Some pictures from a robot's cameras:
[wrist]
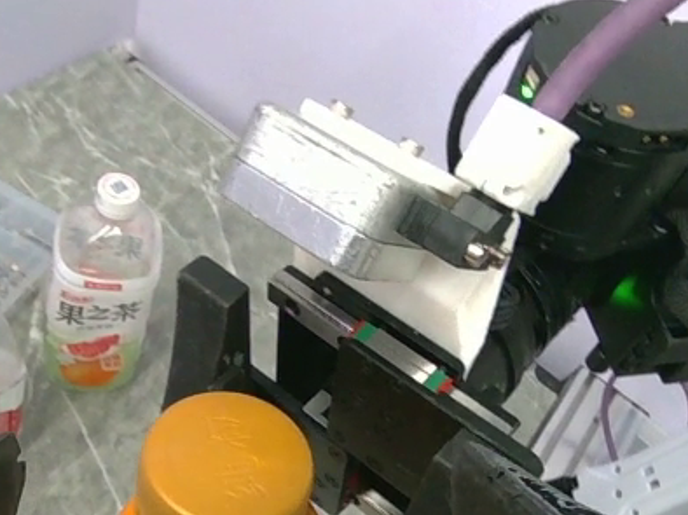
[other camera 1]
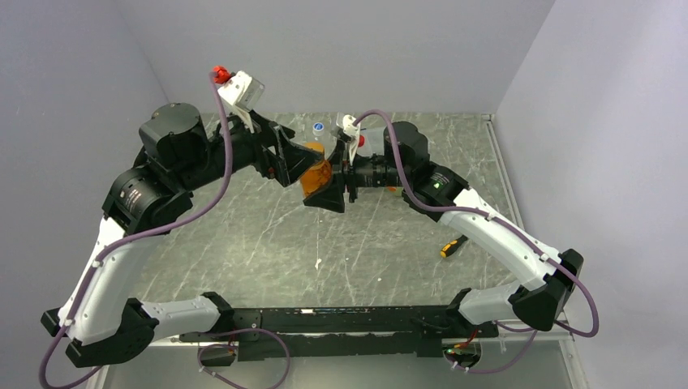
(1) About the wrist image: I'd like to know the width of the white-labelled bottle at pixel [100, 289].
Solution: 7.9 centimetres.
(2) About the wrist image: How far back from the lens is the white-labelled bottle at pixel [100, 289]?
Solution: 56.0 centimetres.
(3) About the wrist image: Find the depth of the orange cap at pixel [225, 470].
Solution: 16.6 centimetres.
